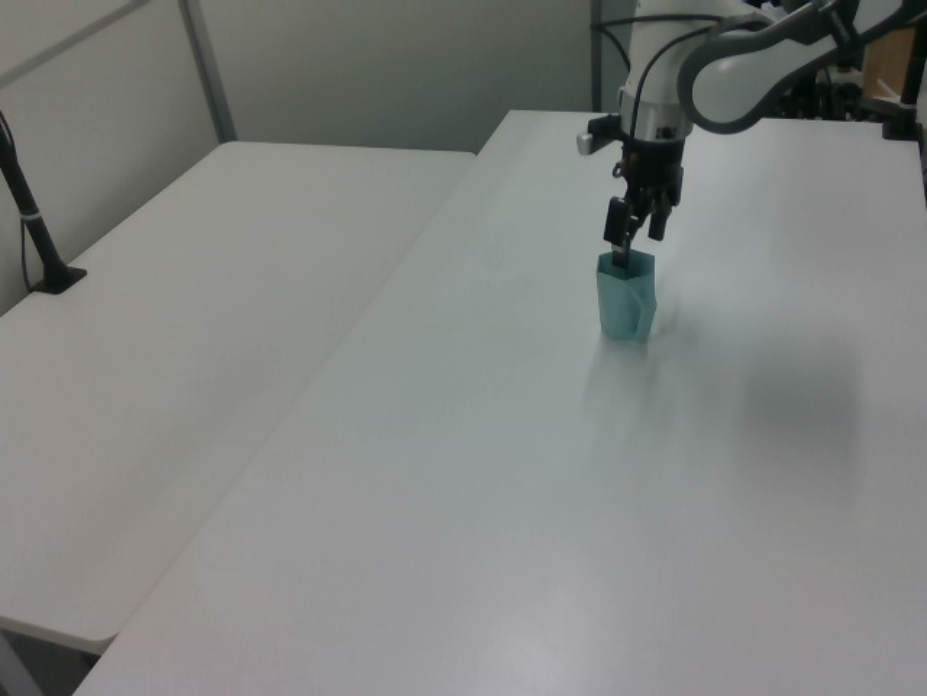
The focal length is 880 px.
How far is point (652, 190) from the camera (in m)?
1.13
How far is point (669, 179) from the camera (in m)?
1.10
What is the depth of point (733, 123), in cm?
92.5
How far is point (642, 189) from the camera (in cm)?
110.6
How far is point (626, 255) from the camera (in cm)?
114.9
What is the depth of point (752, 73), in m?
0.89
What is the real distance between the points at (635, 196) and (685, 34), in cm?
20.5
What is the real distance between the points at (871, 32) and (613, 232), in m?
0.37
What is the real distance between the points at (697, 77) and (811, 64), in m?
0.11
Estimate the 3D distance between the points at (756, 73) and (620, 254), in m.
0.31
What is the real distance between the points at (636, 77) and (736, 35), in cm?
14.0
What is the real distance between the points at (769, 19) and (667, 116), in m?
0.15
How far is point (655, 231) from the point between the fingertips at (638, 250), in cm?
4.5
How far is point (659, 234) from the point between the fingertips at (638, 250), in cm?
4.5
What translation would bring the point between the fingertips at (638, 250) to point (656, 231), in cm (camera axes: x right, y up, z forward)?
3.0, 2.8, 1.9
